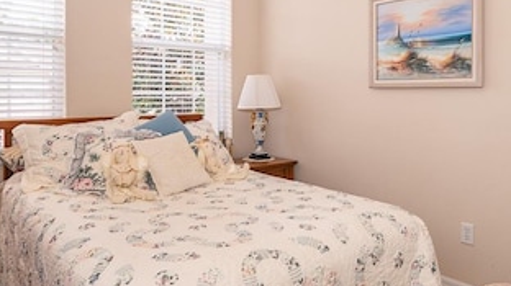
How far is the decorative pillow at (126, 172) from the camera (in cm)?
215.2
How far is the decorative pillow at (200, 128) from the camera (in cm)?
302.3
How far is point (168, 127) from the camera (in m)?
2.663
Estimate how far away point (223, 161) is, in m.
2.615
